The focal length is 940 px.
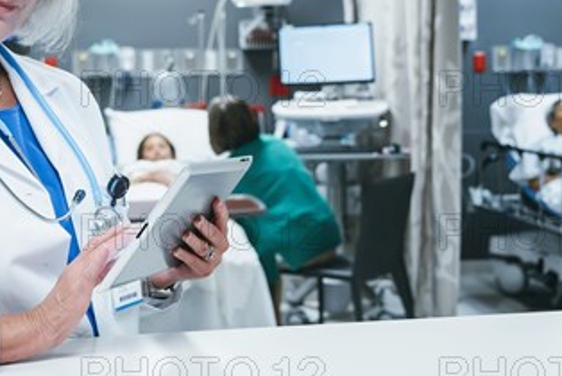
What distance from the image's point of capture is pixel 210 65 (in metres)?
5.83

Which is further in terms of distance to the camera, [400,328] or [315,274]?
[315,274]

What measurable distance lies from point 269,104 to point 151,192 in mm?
2536

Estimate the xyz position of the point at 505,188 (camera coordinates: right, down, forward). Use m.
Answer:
(1.40, 0.00, 5.92)

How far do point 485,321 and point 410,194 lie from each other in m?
2.71

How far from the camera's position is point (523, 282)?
5.16 m

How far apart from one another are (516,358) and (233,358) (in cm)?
34

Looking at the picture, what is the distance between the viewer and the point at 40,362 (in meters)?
1.15

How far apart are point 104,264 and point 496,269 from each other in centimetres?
442

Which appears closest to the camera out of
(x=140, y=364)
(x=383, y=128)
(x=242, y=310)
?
(x=140, y=364)

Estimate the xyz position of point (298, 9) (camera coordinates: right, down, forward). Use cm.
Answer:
(11, -113, 590)

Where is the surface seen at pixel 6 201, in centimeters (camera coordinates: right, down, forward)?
(-39, 2, 131)

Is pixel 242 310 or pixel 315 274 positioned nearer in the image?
pixel 242 310

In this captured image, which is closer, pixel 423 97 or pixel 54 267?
pixel 54 267

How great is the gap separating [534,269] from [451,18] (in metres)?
1.57

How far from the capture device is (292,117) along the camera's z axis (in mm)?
5096

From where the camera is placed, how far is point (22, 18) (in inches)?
56.1

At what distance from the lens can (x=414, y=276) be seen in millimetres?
4603

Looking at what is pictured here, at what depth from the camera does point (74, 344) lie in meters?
1.25

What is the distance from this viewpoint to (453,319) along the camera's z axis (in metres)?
1.36

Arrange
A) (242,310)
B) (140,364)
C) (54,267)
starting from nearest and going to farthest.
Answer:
(140,364) → (54,267) → (242,310)

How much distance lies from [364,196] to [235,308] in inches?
30.5

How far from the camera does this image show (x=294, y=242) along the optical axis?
3.88 metres
